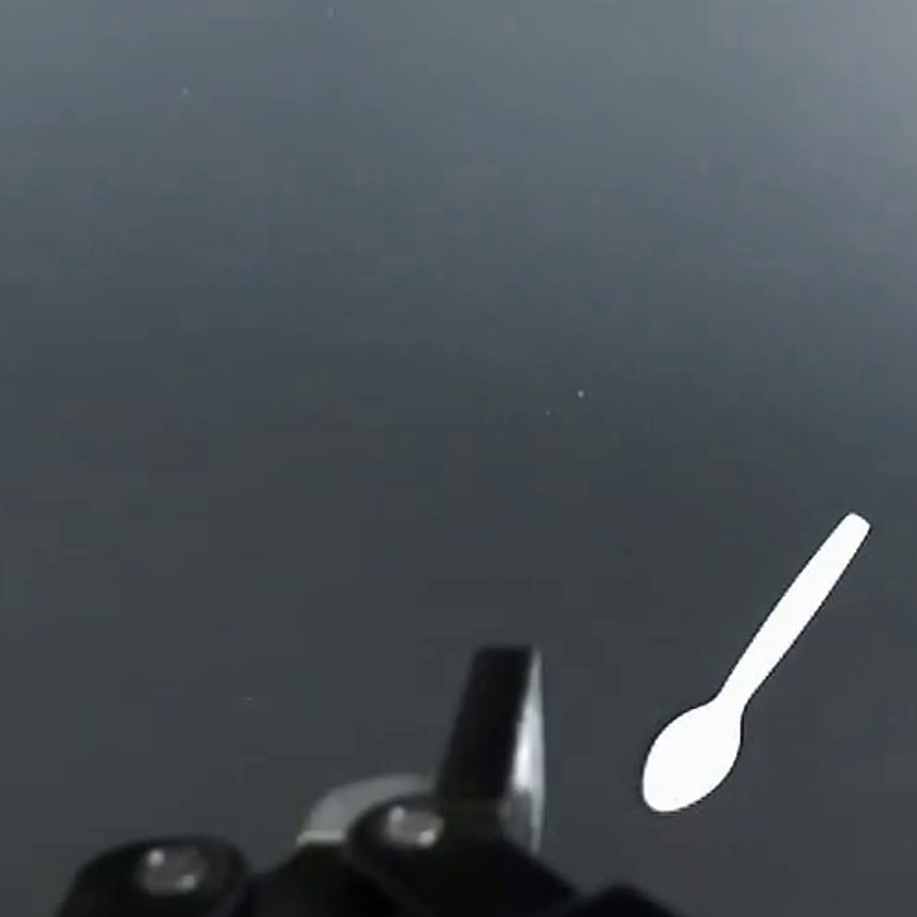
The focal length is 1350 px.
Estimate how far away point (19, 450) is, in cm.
52.6
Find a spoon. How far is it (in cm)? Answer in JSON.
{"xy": [695, 752], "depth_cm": 55.5}
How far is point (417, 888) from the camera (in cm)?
10.8
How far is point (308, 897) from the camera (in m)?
0.114
